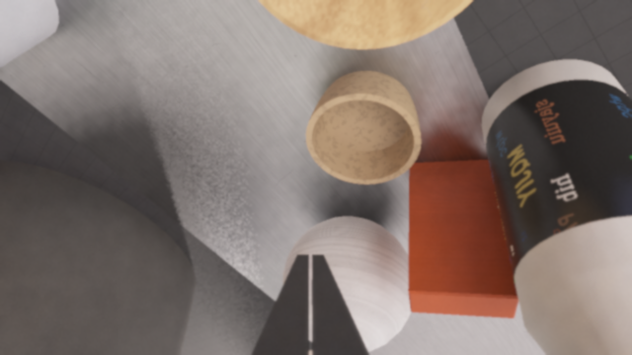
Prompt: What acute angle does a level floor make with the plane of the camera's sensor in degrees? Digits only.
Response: 45

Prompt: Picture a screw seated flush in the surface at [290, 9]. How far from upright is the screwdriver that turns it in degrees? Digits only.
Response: 47

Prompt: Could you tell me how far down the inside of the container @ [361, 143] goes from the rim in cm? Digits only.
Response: 2

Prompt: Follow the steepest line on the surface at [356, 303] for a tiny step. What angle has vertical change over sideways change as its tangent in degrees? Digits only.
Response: 49

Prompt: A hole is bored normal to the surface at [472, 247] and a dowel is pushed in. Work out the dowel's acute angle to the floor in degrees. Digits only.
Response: 0

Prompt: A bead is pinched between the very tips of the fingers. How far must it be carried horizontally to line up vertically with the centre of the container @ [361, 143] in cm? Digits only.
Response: 1

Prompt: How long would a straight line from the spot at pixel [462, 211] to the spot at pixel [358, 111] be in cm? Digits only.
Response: 6

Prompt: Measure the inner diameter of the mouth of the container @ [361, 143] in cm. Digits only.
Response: 4

